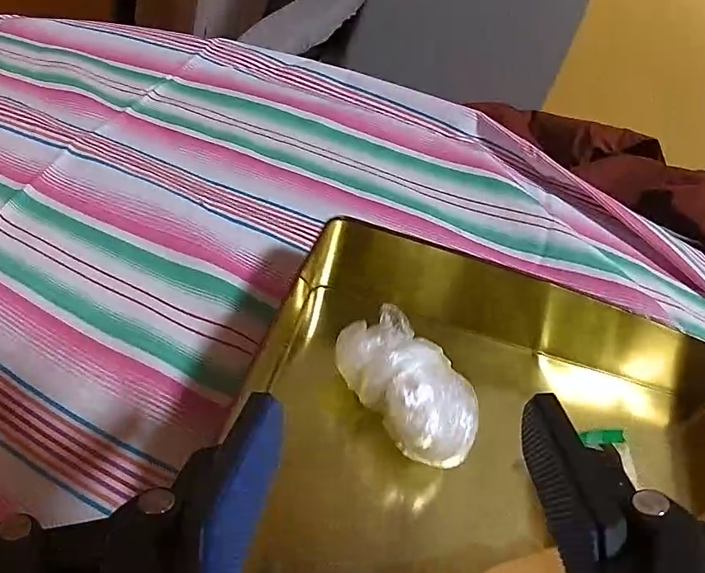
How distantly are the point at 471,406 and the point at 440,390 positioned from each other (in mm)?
20

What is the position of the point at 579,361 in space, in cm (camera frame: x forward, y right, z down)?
(27.5, 13.2, 4.5)

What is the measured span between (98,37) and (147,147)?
21.6 cm

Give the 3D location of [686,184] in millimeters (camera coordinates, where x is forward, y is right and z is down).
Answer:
(430, 340, -103)

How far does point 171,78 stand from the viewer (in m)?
0.395

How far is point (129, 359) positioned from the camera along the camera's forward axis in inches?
8.82

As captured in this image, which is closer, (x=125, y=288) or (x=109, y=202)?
(x=125, y=288)

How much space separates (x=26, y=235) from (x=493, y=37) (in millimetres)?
815

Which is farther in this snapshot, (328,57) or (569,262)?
(328,57)

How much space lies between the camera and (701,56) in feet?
2.322

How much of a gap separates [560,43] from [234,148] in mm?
702

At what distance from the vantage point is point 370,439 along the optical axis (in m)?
0.225

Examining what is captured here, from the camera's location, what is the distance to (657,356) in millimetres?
259

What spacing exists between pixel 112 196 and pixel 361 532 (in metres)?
0.239

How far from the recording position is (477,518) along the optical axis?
207 mm

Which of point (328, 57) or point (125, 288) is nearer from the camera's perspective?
point (125, 288)

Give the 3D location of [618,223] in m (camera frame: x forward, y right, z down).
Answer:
(0.366, 0.213, -0.050)

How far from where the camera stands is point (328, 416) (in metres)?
0.230

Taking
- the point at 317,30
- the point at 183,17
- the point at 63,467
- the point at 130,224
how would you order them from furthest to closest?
the point at 183,17 > the point at 317,30 > the point at 130,224 > the point at 63,467

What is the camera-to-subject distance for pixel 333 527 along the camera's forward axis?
19.4cm

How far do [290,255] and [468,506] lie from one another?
0.167 metres

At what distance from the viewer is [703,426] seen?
0.261 m

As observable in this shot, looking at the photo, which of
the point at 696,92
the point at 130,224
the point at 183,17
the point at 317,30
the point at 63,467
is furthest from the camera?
the point at 183,17
